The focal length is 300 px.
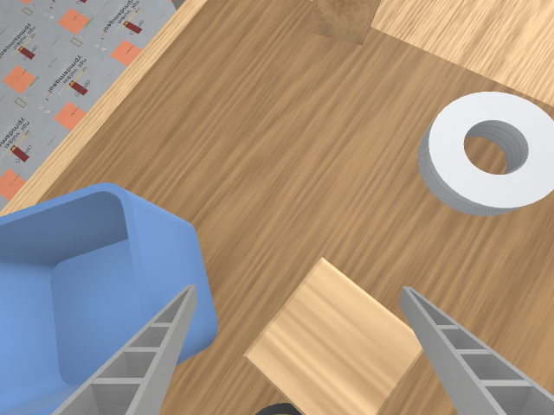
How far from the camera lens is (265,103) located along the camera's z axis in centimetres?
20.8

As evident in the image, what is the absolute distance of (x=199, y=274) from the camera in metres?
0.171

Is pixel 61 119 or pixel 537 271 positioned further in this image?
pixel 61 119

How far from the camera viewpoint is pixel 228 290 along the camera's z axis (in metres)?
0.179

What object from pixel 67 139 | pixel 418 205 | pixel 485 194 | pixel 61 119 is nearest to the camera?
pixel 485 194

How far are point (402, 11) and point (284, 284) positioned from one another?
8.07 inches

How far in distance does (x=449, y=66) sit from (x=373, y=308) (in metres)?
0.171

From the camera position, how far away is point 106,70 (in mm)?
1405

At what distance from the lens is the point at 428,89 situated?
0.197 m

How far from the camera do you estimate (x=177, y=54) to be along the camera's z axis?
0.746 feet

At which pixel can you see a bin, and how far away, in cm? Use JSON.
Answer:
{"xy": [88, 290], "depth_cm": 18.6}

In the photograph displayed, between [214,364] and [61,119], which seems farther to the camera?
[61,119]

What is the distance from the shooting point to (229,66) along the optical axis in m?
0.219

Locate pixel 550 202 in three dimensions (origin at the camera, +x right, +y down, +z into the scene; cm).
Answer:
(15.3, -0.3, 17.1)

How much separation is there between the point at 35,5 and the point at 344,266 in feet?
7.119

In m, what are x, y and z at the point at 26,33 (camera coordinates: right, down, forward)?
(-1.252, -0.871, 1.523)

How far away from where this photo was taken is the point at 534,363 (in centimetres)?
15.2

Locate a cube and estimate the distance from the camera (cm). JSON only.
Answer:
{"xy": [334, 347], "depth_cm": 11.8}

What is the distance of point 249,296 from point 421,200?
0.379ft
